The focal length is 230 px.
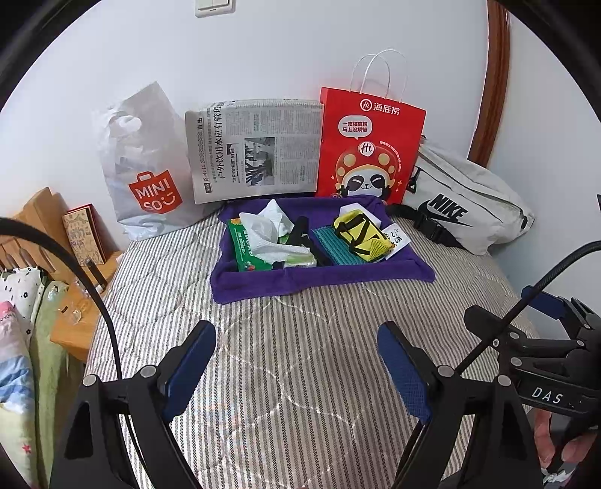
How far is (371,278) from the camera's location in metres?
0.38

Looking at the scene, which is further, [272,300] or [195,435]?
[272,300]

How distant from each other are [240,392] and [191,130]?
0.45m

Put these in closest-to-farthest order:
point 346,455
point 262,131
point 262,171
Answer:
point 346,455
point 262,131
point 262,171

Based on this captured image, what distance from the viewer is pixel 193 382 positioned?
0.265 feet

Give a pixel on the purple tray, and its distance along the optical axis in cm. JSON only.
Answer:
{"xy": [319, 276], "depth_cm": 35.8}

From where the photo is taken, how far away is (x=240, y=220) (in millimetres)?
423

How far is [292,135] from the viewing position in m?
0.41

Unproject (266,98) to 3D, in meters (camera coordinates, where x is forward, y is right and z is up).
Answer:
(0.412, -0.067, 0.357)

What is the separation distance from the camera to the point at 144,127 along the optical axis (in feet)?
0.83

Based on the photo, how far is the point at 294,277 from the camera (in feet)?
1.14

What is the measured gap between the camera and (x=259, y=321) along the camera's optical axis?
1.072 feet

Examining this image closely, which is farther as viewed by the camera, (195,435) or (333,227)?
(333,227)

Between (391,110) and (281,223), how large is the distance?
34.0 centimetres

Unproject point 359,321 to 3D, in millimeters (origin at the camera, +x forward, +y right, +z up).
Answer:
(334, 95, -91)

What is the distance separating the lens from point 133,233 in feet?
1.38

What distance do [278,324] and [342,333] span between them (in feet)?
0.31

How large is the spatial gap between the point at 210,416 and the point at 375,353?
0.24 m
